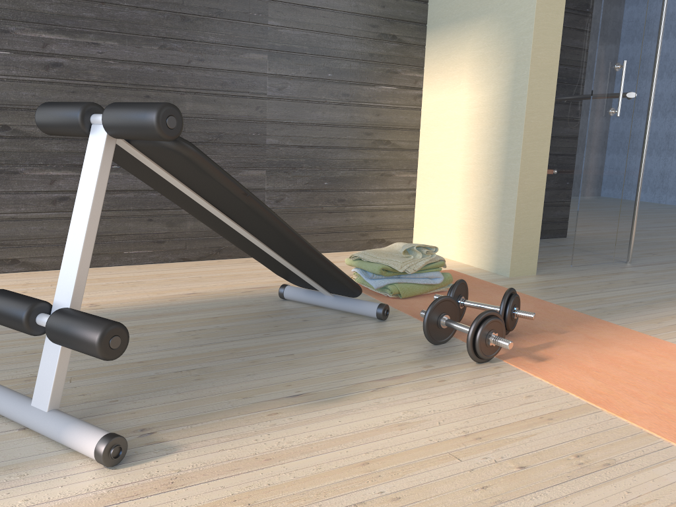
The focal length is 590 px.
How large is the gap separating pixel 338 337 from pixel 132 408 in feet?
2.60

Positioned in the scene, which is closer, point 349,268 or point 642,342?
point 642,342

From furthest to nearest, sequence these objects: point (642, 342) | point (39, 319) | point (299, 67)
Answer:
point (299, 67) > point (642, 342) > point (39, 319)

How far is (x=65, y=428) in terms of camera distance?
1252 millimetres

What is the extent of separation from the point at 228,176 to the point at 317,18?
2.08m

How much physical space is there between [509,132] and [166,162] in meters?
2.10

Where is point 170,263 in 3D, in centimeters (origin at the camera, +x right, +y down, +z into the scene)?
(-89, 5, 310)

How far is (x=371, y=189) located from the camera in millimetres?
3624

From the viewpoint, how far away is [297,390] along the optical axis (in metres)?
1.62

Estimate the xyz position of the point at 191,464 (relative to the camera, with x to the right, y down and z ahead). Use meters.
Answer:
(-0.31, 0.45, 1.24)

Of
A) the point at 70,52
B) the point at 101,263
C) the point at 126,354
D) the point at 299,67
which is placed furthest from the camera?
the point at 299,67

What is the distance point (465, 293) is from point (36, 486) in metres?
1.59

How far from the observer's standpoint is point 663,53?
7.67 metres

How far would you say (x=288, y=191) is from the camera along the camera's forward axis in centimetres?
337

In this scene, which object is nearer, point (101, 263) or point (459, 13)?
point (101, 263)

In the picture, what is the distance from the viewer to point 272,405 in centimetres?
152

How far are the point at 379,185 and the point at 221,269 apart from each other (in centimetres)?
118

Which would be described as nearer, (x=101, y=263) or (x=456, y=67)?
(x=101, y=263)

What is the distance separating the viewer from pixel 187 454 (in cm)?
127

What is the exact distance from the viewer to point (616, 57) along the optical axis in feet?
10.5

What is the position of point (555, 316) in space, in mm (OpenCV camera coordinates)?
(897, 260, 2414)

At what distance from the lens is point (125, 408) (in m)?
1.47

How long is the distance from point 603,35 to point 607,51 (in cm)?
9
